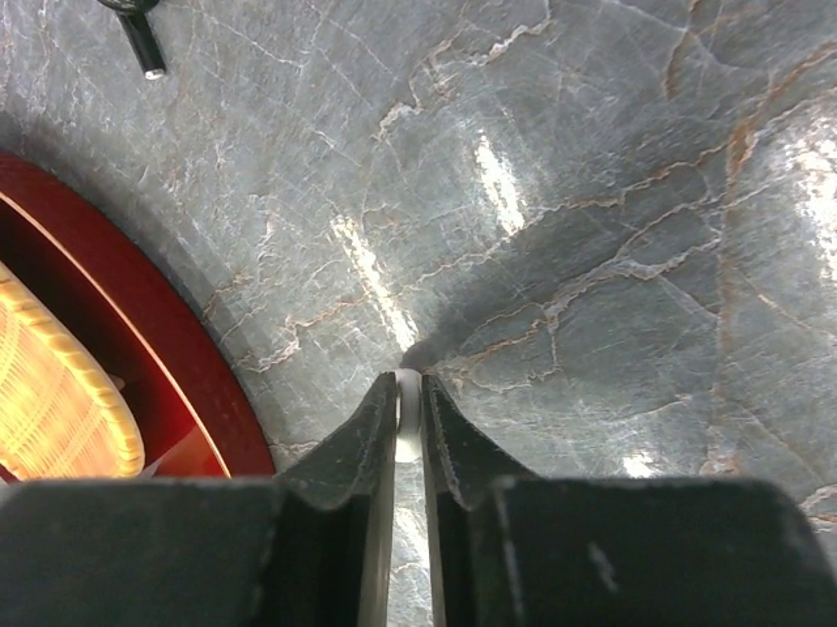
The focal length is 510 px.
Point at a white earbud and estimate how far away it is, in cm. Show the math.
Pixel: (408, 416)
Edges: (407, 368), (409, 461)
Size in the image = √((409 - 407)² + (461 - 368)²) = 93 px
Real size ≈ 2.8 cm
Depth = focal length · real size / size in the image = 510 · 2.8 / 93 = 15.4 cm
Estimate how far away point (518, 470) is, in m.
0.080
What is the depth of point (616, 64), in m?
0.100
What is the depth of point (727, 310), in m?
0.111
